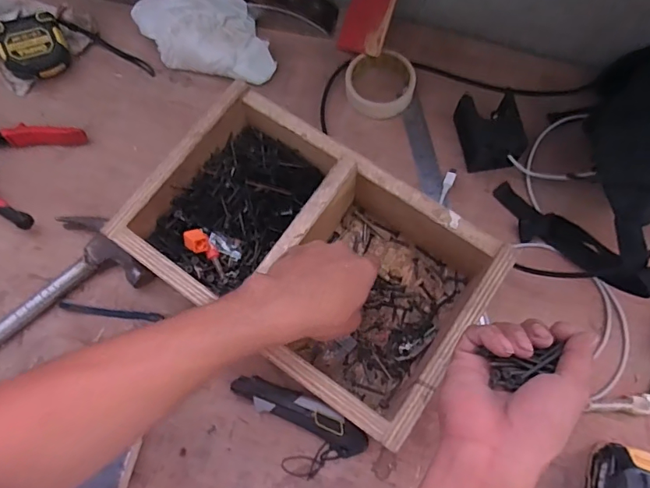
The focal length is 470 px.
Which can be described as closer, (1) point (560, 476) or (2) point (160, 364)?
(2) point (160, 364)

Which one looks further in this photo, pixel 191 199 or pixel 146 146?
pixel 146 146

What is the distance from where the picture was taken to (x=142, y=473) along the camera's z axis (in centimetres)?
48.9

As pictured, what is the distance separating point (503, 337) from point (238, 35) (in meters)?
0.50

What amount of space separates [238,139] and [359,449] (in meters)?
0.36

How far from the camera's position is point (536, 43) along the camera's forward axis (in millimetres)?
639

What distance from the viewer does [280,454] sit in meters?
0.49

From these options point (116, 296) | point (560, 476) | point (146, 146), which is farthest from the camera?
point (146, 146)

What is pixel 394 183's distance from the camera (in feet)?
1.53

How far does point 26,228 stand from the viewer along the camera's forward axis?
547mm

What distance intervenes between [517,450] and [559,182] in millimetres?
392

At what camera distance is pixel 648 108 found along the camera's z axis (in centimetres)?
45.9

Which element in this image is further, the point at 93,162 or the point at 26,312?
the point at 93,162

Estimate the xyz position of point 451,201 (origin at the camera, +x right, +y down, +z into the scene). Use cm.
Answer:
(15.7, -5.3, 57.9)

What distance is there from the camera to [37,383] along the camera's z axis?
284 mm

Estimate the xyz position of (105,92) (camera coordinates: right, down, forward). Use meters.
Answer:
(-0.300, -0.207, 0.637)

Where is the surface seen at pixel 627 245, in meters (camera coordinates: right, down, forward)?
(0.288, 0.002, 0.445)

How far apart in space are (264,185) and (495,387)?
0.31 m

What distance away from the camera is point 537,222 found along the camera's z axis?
54.3 centimetres

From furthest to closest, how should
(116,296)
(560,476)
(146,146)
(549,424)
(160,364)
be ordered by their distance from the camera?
(146,146) > (116,296) > (560,476) > (160,364) > (549,424)

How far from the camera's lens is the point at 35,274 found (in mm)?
569

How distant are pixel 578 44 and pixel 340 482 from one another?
0.62 meters

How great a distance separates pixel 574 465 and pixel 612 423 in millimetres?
66
